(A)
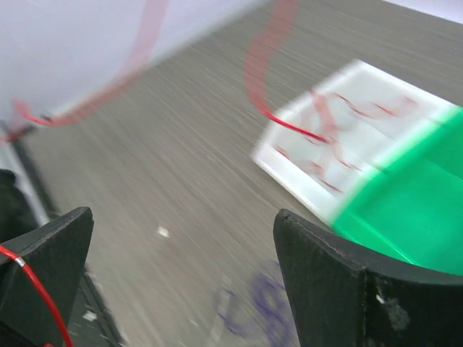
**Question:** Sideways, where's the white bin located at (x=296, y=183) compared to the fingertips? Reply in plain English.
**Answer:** For the white bin located at (x=296, y=183): 13.0 centimeters to the right.

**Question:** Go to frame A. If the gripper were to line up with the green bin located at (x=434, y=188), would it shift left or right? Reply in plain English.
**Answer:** right

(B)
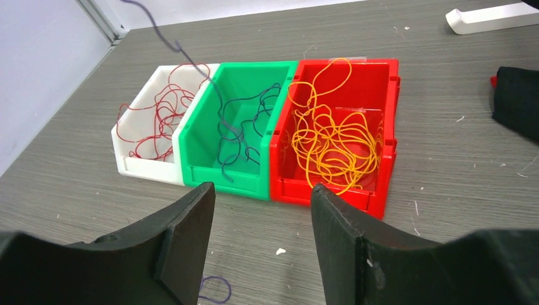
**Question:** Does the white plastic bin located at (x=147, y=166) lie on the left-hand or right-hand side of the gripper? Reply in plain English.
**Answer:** The white plastic bin located at (x=147, y=166)? left.

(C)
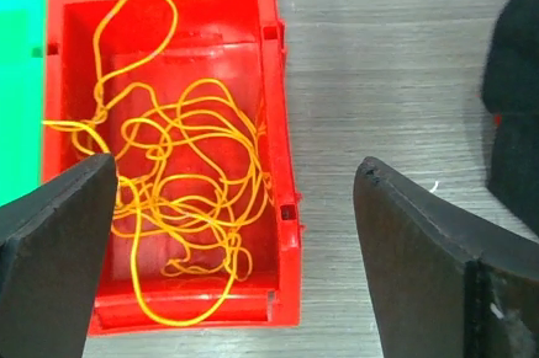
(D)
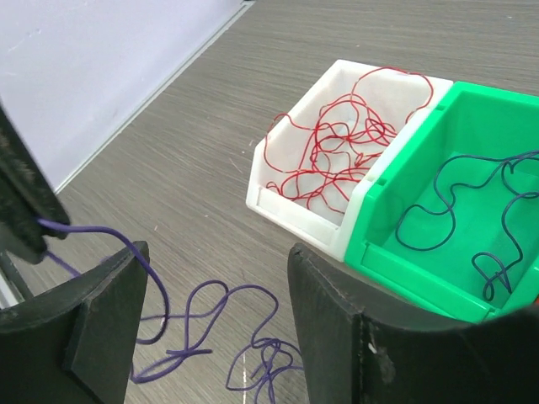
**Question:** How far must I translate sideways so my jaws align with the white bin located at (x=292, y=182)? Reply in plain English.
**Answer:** About 8.3 centimeters to the right.

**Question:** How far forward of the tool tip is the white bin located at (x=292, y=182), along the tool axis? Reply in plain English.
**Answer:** Close to 20.5 centimeters.

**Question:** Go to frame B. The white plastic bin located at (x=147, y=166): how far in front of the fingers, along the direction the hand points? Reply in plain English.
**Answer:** 15.1 centimeters in the pointing direction.

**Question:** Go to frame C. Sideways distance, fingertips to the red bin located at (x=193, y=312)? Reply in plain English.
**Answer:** Roughly 2.1 centimeters to the left for the red bin located at (x=193, y=312).

